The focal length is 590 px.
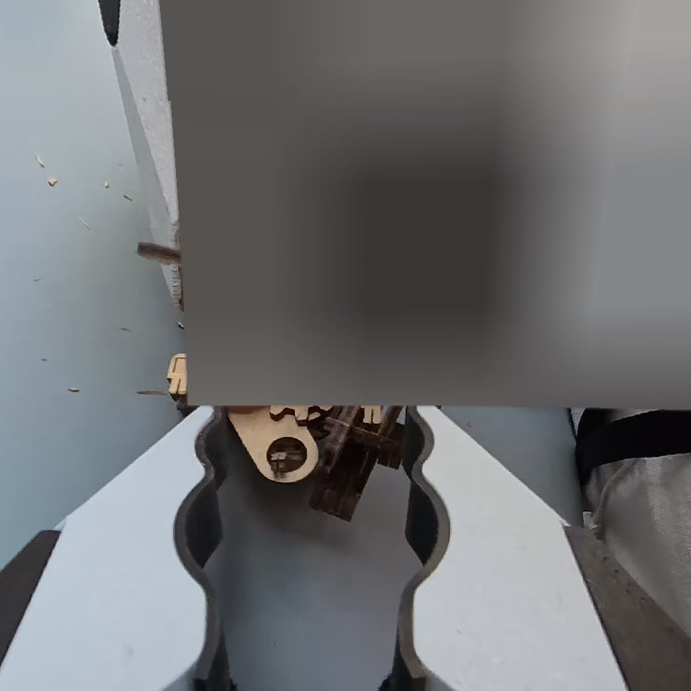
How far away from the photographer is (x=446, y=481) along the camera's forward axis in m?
0.101

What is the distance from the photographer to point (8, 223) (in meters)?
0.187

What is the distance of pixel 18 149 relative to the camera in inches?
8.07

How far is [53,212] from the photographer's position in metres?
0.198

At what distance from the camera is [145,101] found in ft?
0.519

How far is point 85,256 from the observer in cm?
19.4

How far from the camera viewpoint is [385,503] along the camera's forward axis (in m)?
0.196

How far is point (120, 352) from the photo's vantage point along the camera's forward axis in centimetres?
18.0
